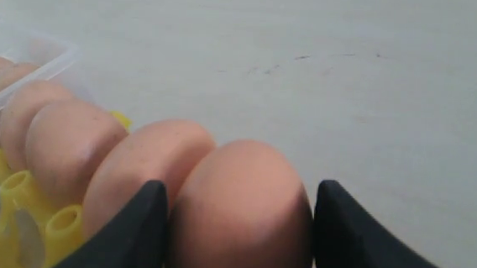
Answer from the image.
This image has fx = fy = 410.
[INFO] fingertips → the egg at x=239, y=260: 2.7 cm.
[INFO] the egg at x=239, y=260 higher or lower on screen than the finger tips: Lower.
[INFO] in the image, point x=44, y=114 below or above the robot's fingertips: Above.
